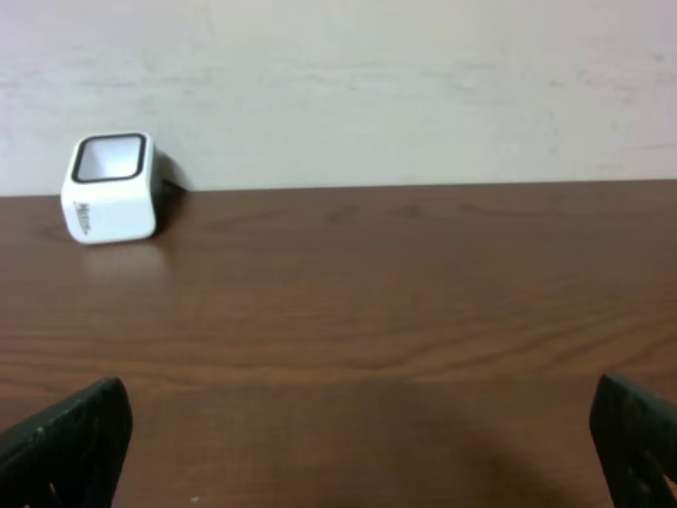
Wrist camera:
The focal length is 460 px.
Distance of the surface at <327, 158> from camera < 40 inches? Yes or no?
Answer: yes
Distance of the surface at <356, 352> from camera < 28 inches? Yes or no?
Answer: yes
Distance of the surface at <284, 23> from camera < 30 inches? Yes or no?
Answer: yes
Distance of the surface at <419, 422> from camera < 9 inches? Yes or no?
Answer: no
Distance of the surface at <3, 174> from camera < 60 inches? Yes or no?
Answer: yes
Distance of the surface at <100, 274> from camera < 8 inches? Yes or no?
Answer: no
